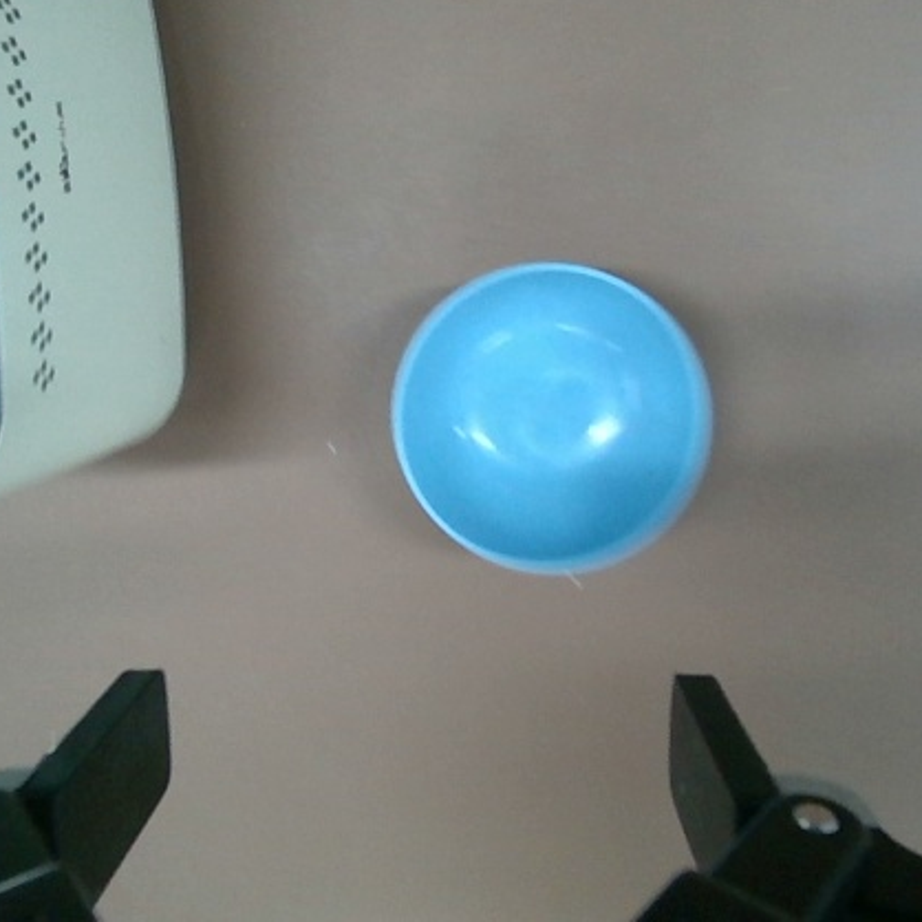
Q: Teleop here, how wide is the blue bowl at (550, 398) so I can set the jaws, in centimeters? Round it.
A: about 14 cm
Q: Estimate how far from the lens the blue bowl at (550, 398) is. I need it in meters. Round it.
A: about 0.40 m
